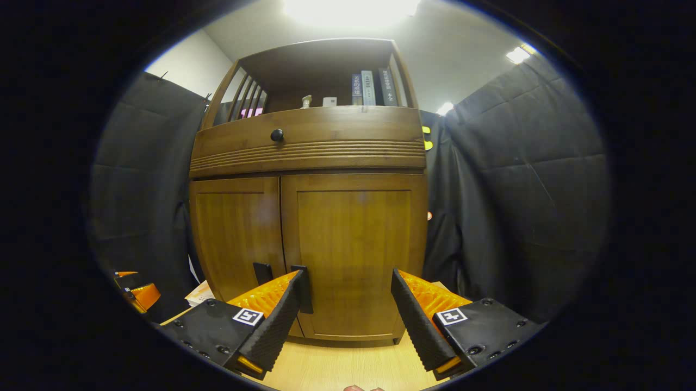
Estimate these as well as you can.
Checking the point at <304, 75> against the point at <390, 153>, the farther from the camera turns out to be the point at <304, 75>.
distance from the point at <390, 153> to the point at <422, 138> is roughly eight centimetres
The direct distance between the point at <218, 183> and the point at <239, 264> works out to twenty-one centimetres.
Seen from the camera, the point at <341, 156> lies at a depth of thirty centimetres.
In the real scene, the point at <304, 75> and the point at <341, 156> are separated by fifty-nine centimetres, point to point.
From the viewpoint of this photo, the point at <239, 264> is thirty-one centimetres away.
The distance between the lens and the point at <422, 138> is thirty centimetres.
